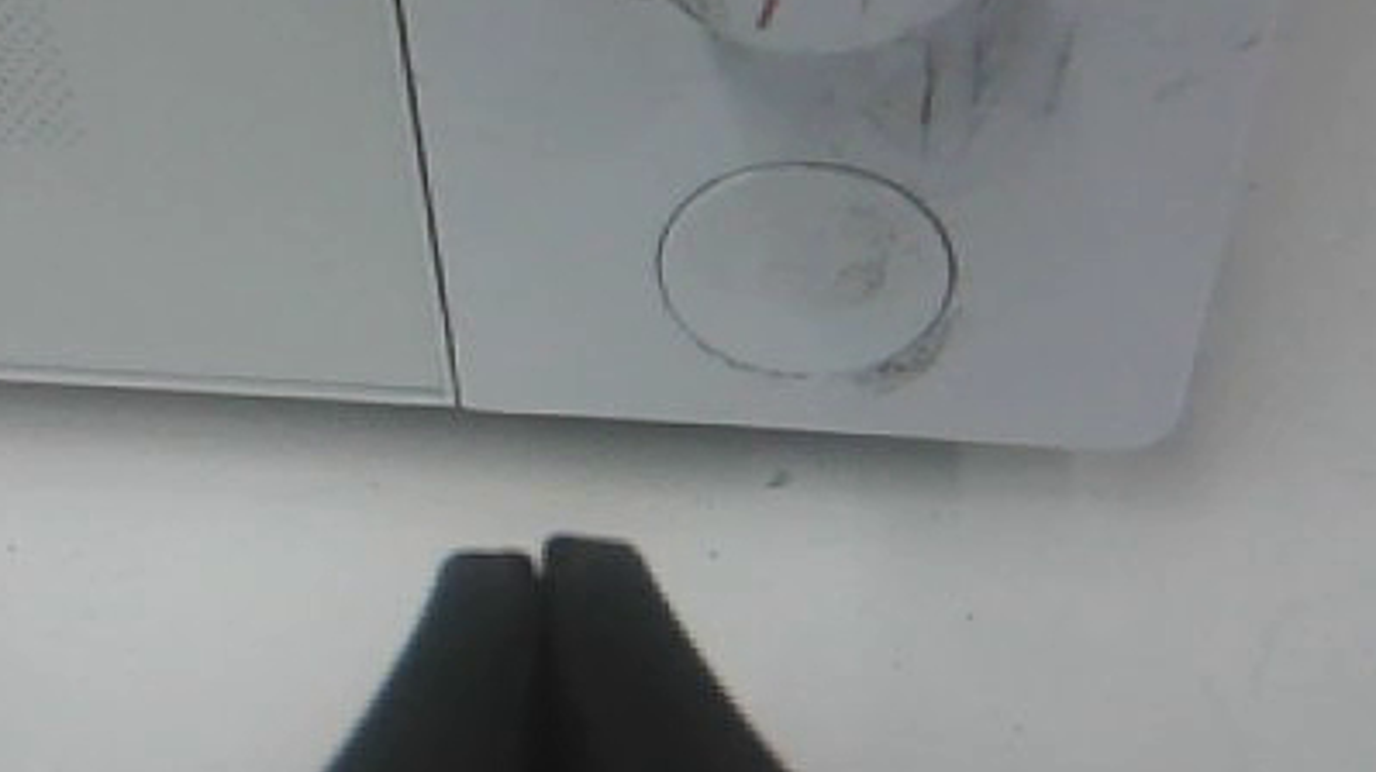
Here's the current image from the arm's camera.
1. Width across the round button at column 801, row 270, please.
1.4 inches
